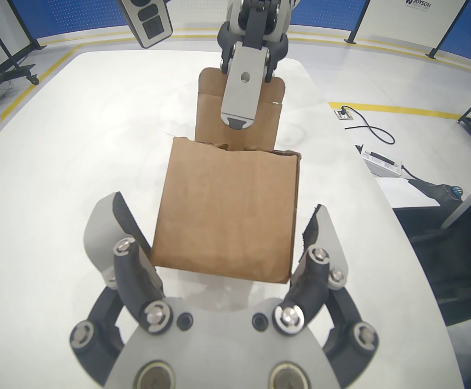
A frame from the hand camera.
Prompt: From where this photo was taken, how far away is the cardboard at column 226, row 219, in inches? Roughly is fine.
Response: About 4 inches.

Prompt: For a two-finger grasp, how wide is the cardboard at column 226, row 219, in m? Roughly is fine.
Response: I'd put it at 0.08 metres.

